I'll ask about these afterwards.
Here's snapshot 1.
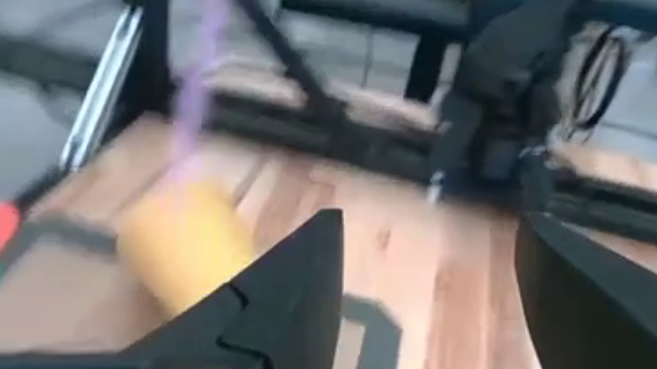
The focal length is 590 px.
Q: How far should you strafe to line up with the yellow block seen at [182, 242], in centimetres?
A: 13.0 centimeters left.
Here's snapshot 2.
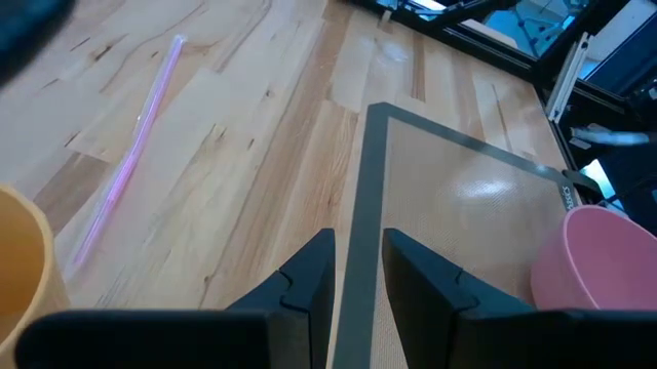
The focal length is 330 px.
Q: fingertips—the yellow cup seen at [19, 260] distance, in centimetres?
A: About 15.8 centimeters.
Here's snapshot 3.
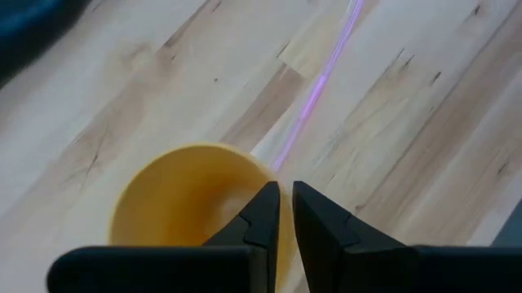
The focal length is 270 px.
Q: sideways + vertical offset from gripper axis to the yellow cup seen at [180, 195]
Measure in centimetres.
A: 5.9 centimeters left, 2.4 centimeters down.
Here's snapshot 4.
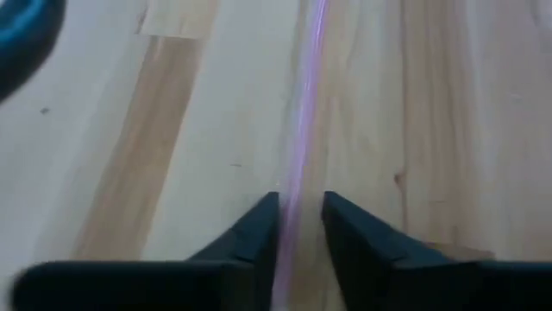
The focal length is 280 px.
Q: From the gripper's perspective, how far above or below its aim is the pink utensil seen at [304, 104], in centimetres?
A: 3.8 centimeters up.
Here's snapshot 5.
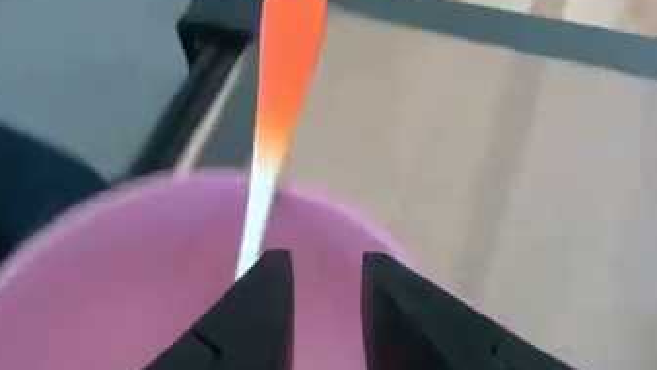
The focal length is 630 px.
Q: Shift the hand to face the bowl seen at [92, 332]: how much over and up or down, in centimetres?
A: 7.1 centimeters left, 7.3 centimeters down.
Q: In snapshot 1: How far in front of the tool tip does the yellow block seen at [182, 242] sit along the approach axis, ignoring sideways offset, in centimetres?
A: About 21.7 centimeters.
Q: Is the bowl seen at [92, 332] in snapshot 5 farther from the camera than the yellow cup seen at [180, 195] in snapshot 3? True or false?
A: True.
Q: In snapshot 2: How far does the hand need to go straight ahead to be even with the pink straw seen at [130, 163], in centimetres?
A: About 15.1 centimeters.
